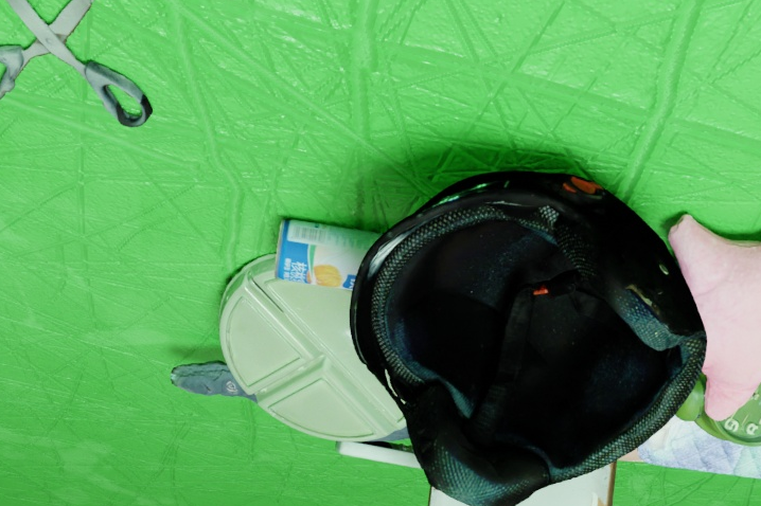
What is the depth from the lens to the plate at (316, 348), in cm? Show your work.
Opposite edges: (262, 256), (340, 441)
Real size across the line of sight ≈ 19.7 cm
Apparent size = √((340 − 262)² + (441 − 256)²) = 201 px
Focal length ≈ 970 px
Distance = focal length × real size / apparent size = 970 × 19.7 / 201 = 95.1 cm
